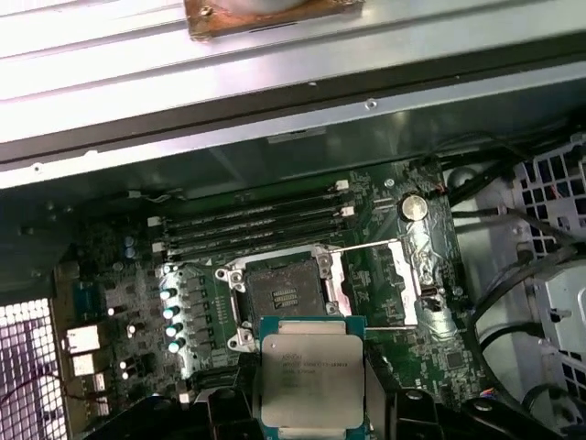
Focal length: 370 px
Distance of the cpu cover @ [385, 282] from camera < 200mm?
A. No B. Yes
-> A.
How big is the depth gap between the spot at [281, 198] and the spot at [113, 147]?
A. 146mm B. 214mm C. 99mm
-> A.
How far is the computer case @ [303, 160] from where the picture was taken?
A. 930mm B. 479mm C. 1803mm D. 247mm
-> D.
Can you tell how far the spot at [564, 49] is from the camera?
A. 143mm B. 77mm
-> A.
Estimate how far from the lens the spot at [546, 287] is.
A. 133mm B. 205mm
-> B.
Tell me if the spot at [529, 233] is beyond 200mm from the camera.
A. No B. Yes
-> B.
Next, the distance between the computer case @ [303, 160] and the cpu cover @ [385, 282].
A. 60mm B. 118mm C. 231mm D. 453mm
-> B.
Is the distance from the camera to the spot at [156, 125] smaller than the distance from the camera to the spot at [232, 223]?
A. Yes B. No
-> A.
